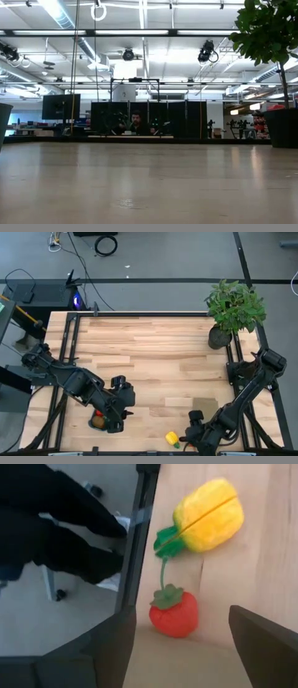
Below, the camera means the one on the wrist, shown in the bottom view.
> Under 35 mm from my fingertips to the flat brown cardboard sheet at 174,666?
No.
